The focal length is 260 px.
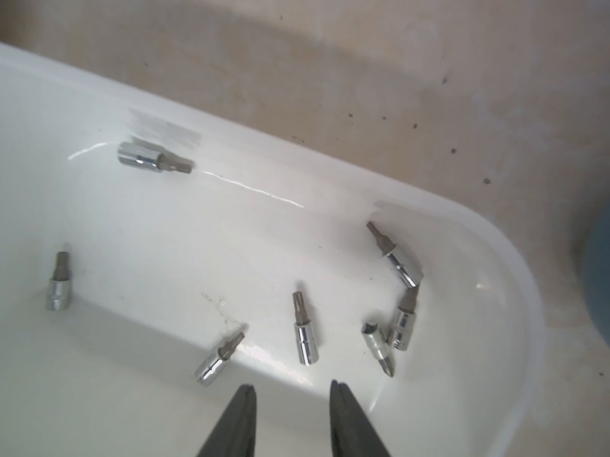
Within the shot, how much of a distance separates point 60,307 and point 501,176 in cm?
26.3

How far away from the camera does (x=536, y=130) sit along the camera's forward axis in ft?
0.443

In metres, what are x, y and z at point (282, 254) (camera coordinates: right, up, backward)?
(-0.013, -0.015, -0.148)

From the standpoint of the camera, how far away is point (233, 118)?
14.1 cm

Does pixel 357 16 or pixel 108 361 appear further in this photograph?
pixel 108 361

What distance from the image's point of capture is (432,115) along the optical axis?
137 mm

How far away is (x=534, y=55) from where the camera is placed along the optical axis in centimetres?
13.1

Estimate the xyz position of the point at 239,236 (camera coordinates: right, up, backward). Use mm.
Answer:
(-38, -5, -148)

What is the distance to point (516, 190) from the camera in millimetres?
139

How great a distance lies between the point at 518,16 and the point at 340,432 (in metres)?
0.183

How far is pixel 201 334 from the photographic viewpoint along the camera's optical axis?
0.157m

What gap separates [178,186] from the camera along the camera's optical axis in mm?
146

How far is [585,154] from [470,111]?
0.059 metres

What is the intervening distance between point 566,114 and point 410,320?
121 millimetres

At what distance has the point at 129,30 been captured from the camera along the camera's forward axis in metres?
0.139

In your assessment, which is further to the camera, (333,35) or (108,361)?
(108,361)

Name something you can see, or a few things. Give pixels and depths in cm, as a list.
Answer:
- white storage box (170, 237): 15.0 cm

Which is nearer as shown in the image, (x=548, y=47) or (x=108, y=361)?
(x=548, y=47)
